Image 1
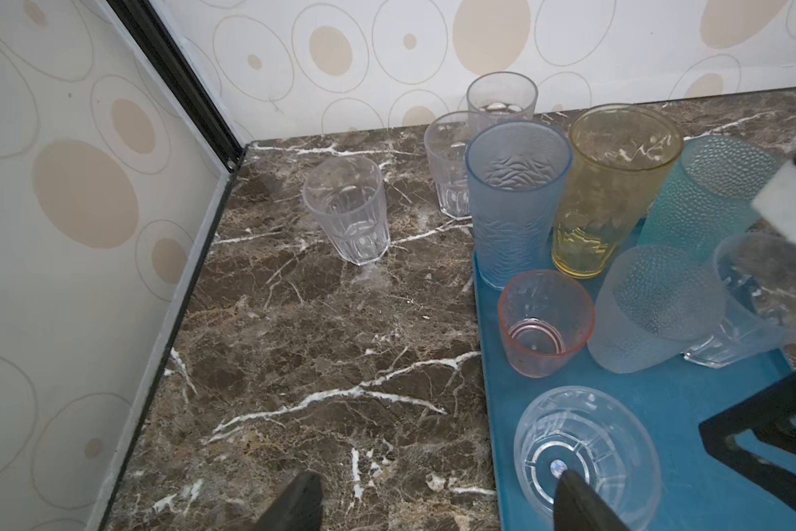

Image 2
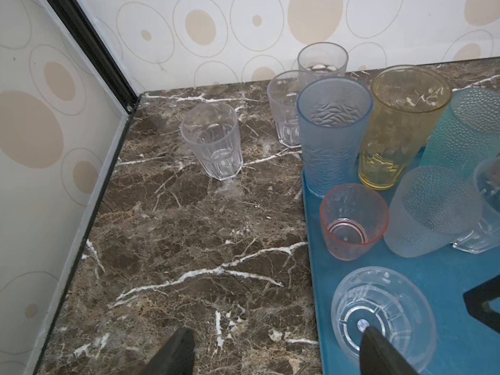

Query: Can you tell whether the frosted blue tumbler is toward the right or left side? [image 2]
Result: Right.
